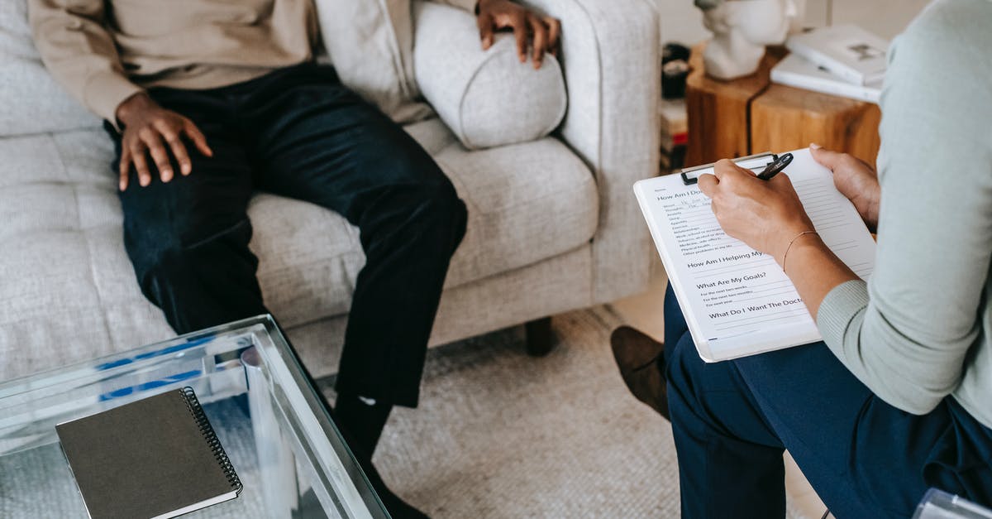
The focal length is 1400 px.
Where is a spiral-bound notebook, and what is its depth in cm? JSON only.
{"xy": [149, 459], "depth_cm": 138.8}
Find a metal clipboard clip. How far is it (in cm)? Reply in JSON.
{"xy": [757, 157], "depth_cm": 151.6}
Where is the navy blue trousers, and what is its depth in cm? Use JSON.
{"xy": [313, 169], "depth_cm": 185.4}
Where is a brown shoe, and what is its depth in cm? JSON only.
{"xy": [641, 367], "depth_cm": 176.9}
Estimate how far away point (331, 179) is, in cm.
182.9
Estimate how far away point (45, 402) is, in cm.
149.3
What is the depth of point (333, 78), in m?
2.069
